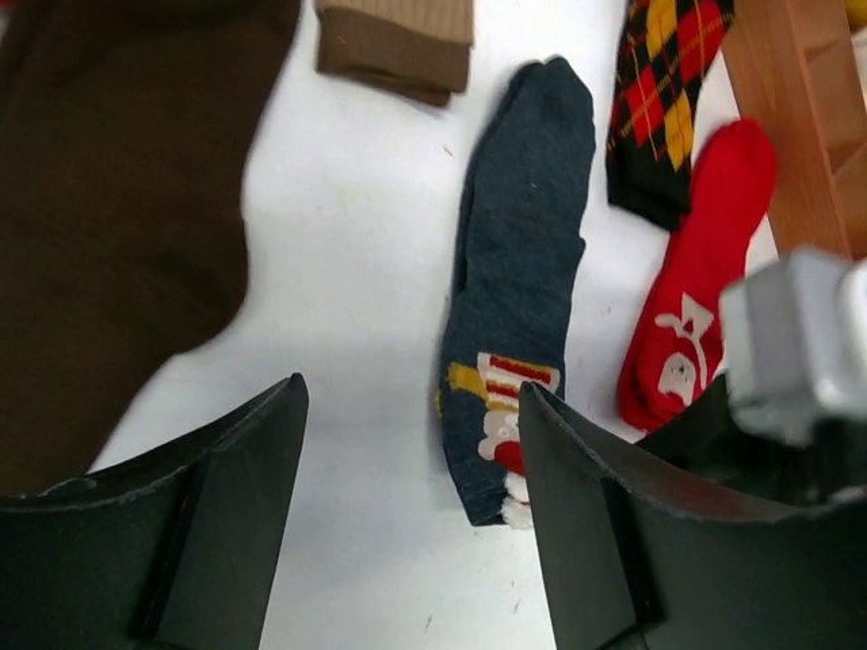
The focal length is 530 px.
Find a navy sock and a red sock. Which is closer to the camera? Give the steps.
Navy sock: at (529, 175), depth ≈ 28.5 cm
Red sock: at (675, 348), depth ≈ 35.4 cm
Compare the depths: 28.5 < 35.4
Closer: navy sock
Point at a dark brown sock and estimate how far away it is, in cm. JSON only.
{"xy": [137, 98], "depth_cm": 18.8}
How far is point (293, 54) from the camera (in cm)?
22.7
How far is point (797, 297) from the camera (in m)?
0.119
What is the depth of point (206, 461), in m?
0.087
